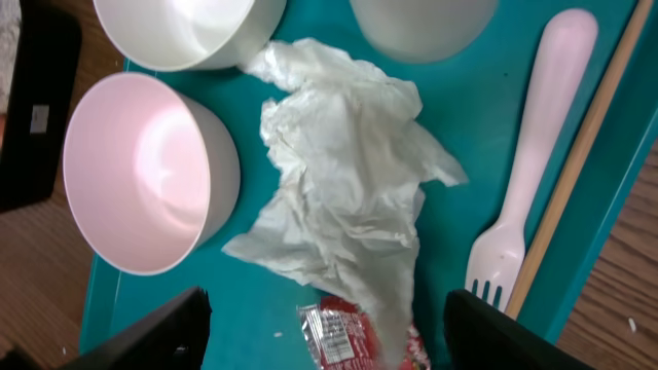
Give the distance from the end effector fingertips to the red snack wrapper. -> Approximately 95 millimeters.
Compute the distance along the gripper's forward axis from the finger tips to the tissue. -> Approximately 63 millimeters.
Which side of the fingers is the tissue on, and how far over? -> Right 11 millimeters.
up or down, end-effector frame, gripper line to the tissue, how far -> Up 24 millimeters.
